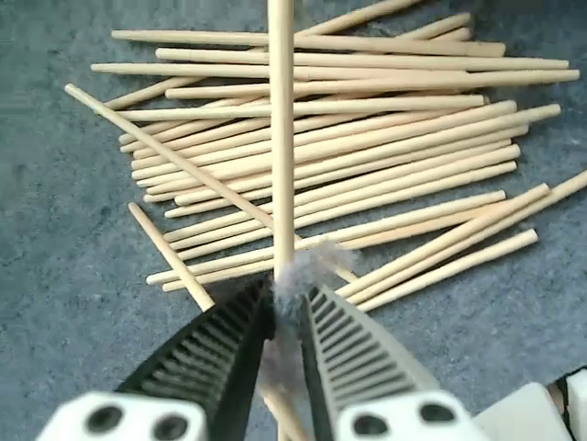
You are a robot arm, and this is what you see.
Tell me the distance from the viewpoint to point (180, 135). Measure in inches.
That's 9.1 in.

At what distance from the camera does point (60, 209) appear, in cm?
It's 27.2 cm away.

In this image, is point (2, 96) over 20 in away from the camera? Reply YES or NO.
NO

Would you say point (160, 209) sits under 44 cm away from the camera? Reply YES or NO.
YES

